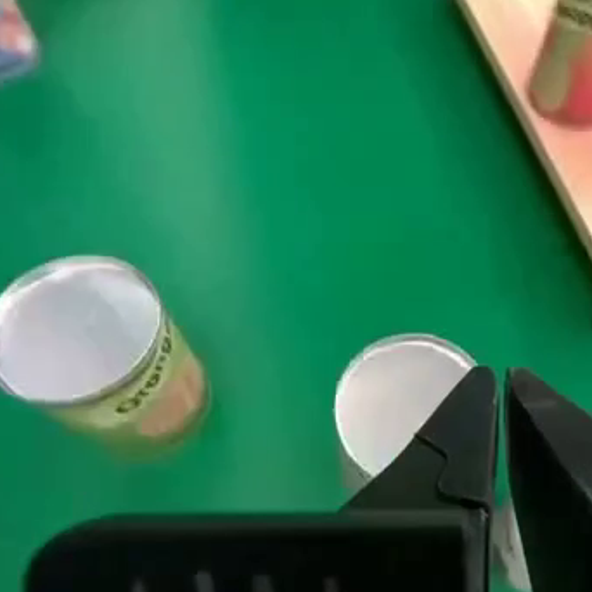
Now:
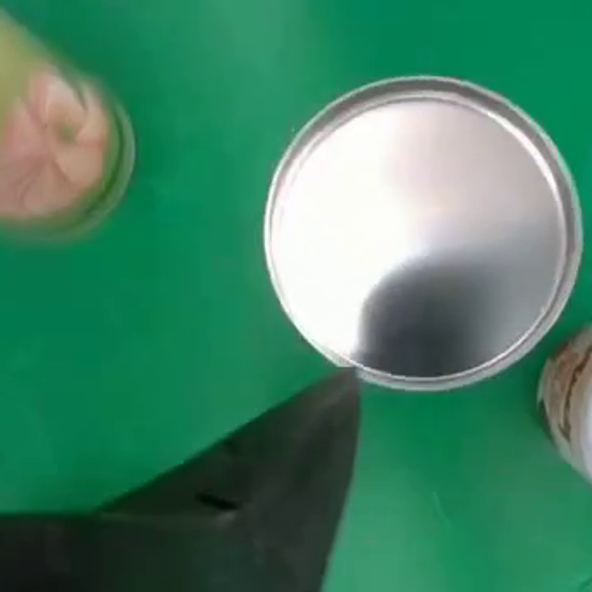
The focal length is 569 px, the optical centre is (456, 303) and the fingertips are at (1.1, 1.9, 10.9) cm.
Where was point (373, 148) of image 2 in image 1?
[393, 370]
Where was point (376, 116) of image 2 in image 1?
[387, 353]
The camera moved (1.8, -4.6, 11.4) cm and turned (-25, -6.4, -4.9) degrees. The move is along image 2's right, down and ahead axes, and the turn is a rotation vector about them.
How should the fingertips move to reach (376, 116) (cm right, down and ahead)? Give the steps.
Match in image 1: (387, 353)
Lens distortion: small
Corrected for the turn = (387, 353) rotated by (25, 6.4, 4.9) degrees = (457, 93)
Disparity in x = 457 - 376 = 81 px
Pixels from centre = 457 - 456 = 1 px
Depth = (focal length × move right - pixels from centre × move ahead) / disparity = (569 × 1.8 - 1 × 11.4) / 81 = (1024.2 - 11.4) / 81 = 1012.8 / 81 = 12.5 cm
Right of the camera = (x - centre x) × depth / focal length = (376 - 456) × 12.5 / 569 = -1.8 cm
Down from the camera = (y - centre y) × depth / focal length = (116 - 303) × 12.5 / 569 = -4.1 cm
Offset = (right, down, depth) - fingertips = (-1.8, -4.1, 12.5) - (1.1, 1.9, 10.9) = (-2.9, -6.0, 1.6) cm
Would closing now pinch that exact spot? no
